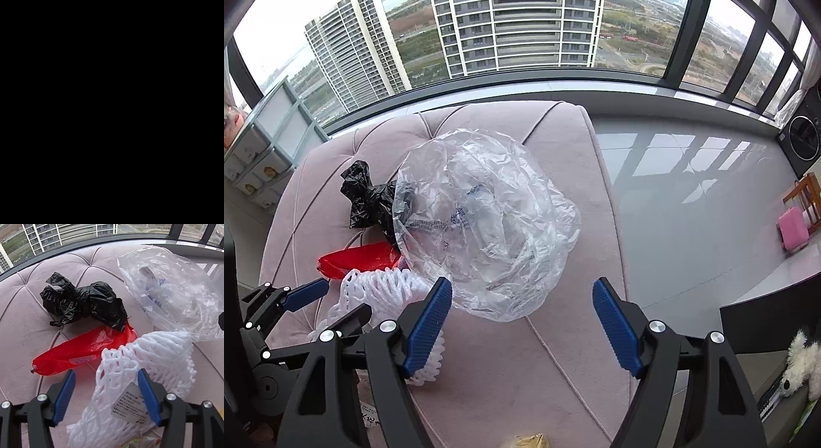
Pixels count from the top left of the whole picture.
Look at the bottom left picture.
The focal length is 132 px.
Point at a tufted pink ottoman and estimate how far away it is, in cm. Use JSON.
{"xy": [5, 333], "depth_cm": 19.0}
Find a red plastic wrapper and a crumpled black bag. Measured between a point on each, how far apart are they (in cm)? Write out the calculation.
Red plastic wrapper: pixel (82, 353), depth ~ 15.8 cm
Crumpled black bag: pixel (84, 302), depth ~ 16.7 cm
Gap in the image plane ~ 6.5 cm
Depth gap = 16.7 - 15.8 = 0.9 cm
Distance = sqrt(gap in the image plane**2 + depth gap**2) = sqrt(6.5**2 + 0.9**2) = 6.6 cm
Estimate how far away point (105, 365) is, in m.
0.12
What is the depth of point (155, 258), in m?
0.16
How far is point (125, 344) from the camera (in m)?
0.16
